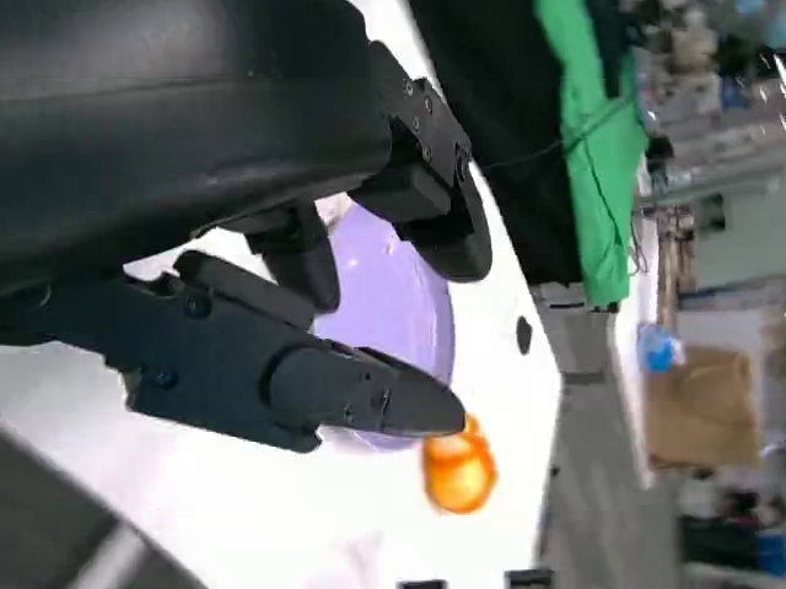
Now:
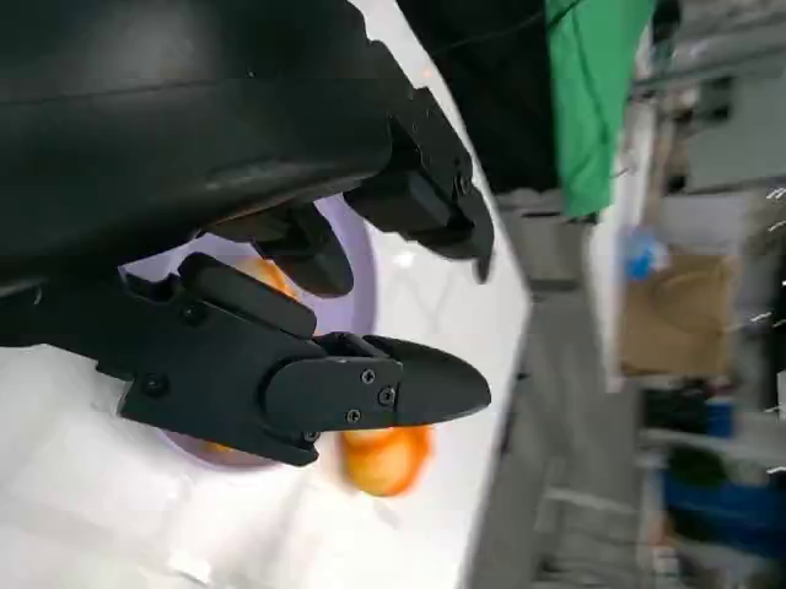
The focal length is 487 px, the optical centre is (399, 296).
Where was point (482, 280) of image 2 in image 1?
[522, 351]
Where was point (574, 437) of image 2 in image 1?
[610, 563]
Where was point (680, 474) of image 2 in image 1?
out of view
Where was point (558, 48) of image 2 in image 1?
[574, 166]
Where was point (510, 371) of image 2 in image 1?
[550, 440]
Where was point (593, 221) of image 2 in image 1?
[615, 311]
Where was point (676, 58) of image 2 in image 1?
[671, 181]
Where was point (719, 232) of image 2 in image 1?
[737, 347]
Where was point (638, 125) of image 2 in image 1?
[645, 237]
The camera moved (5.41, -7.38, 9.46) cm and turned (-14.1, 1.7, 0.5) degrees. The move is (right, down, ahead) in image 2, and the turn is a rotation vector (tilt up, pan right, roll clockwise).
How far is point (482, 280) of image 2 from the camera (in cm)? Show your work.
In image 1: (522, 351)
Lens distortion: small
Corrected for the turn = (522, 351) rotated by (14.1, -1.7, -0.5) degrees = (507, 230)
Disparity in y = 230 - 280 = -50 px
Pixels from centre = 230 - 296 = -66 px
Depth = (focal length * move down - pixels from centre * move ahead) / disparity = (487 * (-7.38) - (-66) * 9.46) / (-50) = (-3594.06 - (-624.36)) / (-50) = -2969.7 / (-50) = 59.4 cm
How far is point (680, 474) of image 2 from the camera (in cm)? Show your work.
In image 1: out of view, so can't triangulate
Depth by eye ≈ 485.6 cm
